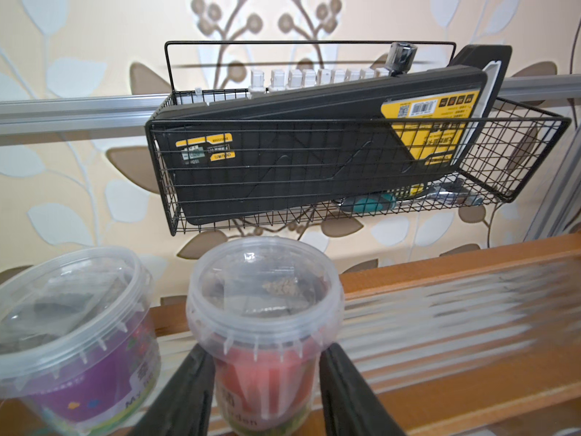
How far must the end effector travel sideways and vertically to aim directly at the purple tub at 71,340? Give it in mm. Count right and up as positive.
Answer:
-73, +9
